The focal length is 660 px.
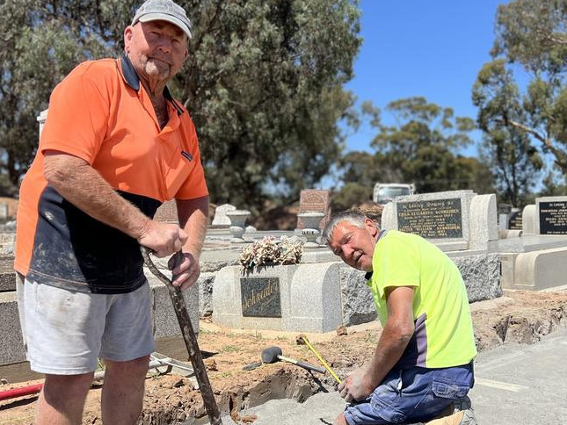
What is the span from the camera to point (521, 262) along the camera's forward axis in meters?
9.51

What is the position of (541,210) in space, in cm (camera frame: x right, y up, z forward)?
(561, 5, 1423)

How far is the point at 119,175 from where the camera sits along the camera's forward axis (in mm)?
2438

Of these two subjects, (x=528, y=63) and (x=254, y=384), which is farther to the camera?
(x=528, y=63)

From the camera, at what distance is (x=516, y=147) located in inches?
1593

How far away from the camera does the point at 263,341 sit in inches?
233

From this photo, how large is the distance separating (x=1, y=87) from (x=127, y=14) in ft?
25.1

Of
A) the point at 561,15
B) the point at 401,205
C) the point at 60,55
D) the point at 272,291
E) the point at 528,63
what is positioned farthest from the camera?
the point at 528,63

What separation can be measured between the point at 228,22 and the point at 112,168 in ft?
65.2

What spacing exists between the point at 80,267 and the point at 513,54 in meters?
35.3

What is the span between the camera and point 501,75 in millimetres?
37066

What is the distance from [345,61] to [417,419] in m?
20.2

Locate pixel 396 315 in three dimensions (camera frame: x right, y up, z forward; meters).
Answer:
(0.51, -0.46, 2.95)

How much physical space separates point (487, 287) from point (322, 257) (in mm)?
2396

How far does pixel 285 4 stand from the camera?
22.1 m

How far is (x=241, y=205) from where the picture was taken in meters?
32.9

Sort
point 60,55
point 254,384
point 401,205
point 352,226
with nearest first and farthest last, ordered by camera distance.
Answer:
point 352,226, point 254,384, point 401,205, point 60,55

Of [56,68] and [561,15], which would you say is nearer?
[56,68]

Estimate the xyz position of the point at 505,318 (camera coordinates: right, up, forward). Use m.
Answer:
(2.22, -1.06, 6.58)

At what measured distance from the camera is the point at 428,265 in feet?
10.3

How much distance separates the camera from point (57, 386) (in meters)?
2.37

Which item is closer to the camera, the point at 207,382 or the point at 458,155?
the point at 207,382

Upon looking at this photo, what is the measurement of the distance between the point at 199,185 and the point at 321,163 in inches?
1467
